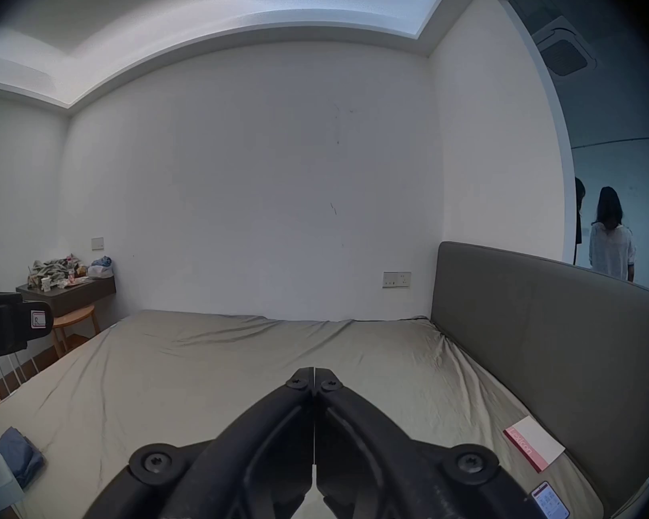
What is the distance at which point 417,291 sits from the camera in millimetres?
1343

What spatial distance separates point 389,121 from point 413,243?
757 millimetres

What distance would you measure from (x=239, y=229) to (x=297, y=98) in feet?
2.859

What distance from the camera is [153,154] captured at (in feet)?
3.750

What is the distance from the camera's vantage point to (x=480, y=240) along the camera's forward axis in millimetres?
952

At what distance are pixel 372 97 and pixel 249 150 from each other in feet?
2.685

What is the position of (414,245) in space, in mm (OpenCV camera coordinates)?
(540, -86, 1304)

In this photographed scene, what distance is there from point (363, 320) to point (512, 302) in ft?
2.862

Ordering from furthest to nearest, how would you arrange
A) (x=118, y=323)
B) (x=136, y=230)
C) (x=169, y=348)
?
(x=136, y=230)
(x=118, y=323)
(x=169, y=348)

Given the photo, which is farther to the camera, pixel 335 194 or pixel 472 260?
pixel 335 194

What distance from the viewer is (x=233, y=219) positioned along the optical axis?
124.1cm

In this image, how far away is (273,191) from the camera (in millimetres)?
1232

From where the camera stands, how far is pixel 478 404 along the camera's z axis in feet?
1.819

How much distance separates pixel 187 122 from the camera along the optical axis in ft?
3.710

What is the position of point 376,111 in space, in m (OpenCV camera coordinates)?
(0.321, -0.904, 1.182)

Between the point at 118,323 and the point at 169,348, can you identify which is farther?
the point at 118,323

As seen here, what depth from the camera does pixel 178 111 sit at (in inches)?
43.70

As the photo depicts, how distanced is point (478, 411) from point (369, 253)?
96.8cm

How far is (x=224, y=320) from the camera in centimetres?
123.7

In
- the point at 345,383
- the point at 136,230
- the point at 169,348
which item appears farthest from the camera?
the point at 136,230

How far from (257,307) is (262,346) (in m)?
0.365

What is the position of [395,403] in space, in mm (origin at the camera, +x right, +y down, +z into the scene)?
(242, 475, 636)

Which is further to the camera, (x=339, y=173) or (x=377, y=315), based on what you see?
(x=377, y=315)
